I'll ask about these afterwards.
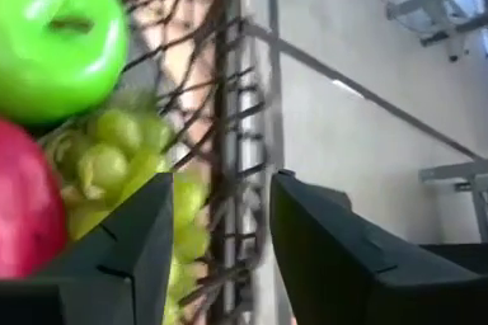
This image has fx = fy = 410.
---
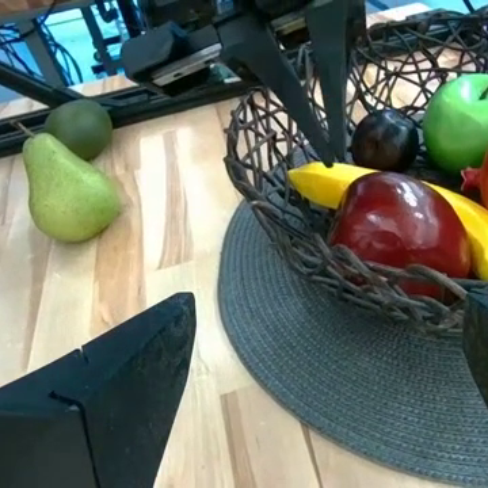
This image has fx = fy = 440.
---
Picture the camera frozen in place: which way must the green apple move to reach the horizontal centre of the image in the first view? right
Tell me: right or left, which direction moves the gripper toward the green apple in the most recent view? right
